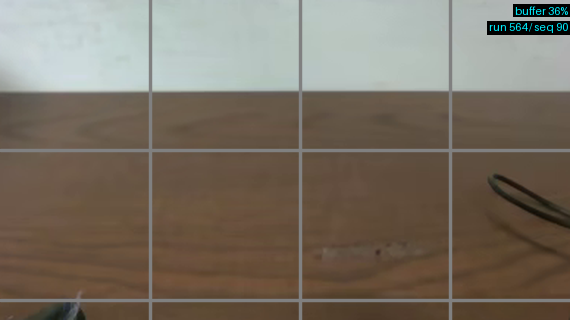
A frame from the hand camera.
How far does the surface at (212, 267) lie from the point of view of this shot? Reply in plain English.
The camera is separated from the surface at (212, 267) by 13.7 inches.
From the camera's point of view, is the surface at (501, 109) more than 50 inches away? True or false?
false
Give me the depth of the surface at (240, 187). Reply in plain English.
The photo places the surface at (240, 187) at a depth of 17.1 inches.
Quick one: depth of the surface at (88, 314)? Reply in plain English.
From the lens, the surface at (88, 314) is about 12.4 inches away.
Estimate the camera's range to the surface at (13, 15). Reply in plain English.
The range from the camera to the surface at (13, 15) is 23.7 inches.
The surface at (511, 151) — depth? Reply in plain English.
The surface at (511, 151) lies at roughly 18.7 inches from the camera.
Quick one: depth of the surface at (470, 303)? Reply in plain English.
From where the picture was taken, the surface at (470, 303) is about 12.1 inches away.
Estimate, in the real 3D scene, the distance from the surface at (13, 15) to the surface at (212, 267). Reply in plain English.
Measured point to point, the surface at (13, 15) and the surface at (212, 267) are 17.8 inches apart.
